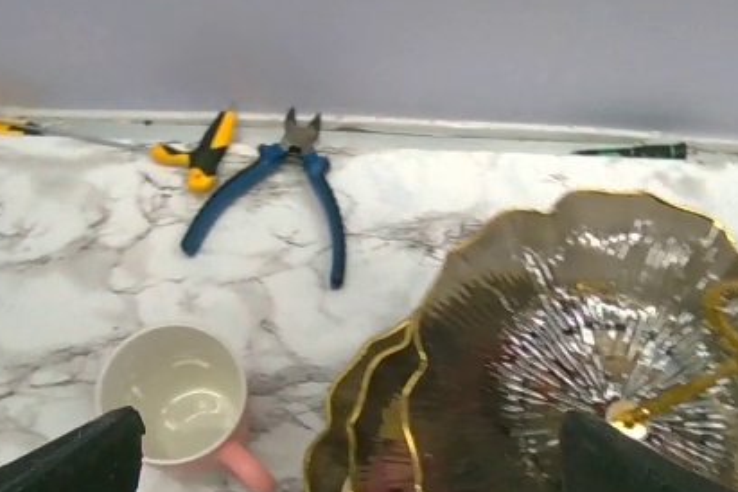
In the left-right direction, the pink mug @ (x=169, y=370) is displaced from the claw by 0.128 m left.
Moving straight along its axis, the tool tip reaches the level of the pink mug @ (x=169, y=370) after 0.189 m.
